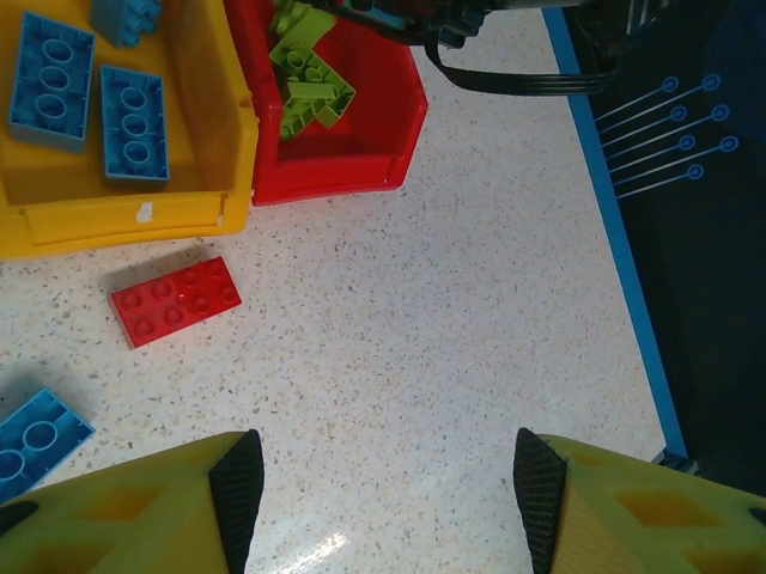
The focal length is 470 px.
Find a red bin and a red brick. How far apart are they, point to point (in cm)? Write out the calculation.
Red bin: at (336, 179), depth ≈ 31.6 cm
Red brick: at (175, 303), depth ≈ 25.9 cm
Offset across the image ≈ 11.8 cm
Depth offset = 31.6 − 25.9 = 5.7 cm
Total distance = √(offset across the image² + depth offset²) = √(11.8² + 5.7²) = 13.1 cm
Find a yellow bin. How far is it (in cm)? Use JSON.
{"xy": [121, 220], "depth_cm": 23.5}
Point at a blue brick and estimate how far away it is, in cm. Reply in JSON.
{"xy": [30, 437], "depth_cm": 21.2}
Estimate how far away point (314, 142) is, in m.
0.35
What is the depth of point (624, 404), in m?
0.54
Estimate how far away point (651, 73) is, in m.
0.57
